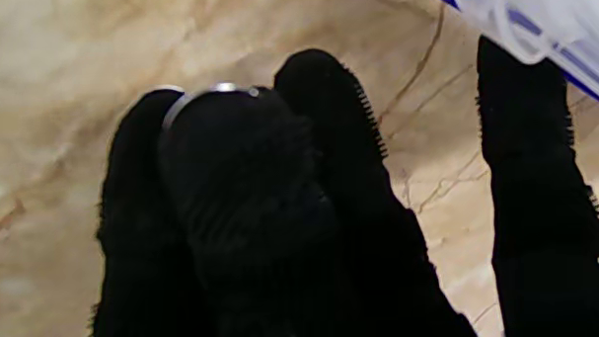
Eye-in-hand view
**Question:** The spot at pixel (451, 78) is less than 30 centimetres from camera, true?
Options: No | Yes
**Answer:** Yes

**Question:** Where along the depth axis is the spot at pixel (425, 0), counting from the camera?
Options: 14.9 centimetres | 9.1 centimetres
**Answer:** 14.9 centimetres

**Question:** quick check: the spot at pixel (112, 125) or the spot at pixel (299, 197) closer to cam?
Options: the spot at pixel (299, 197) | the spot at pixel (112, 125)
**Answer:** the spot at pixel (299, 197)

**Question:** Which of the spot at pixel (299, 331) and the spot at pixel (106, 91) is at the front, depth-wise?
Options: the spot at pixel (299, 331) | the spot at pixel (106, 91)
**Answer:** the spot at pixel (299, 331)

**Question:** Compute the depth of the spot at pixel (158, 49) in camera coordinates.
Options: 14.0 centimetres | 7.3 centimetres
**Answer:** 14.0 centimetres

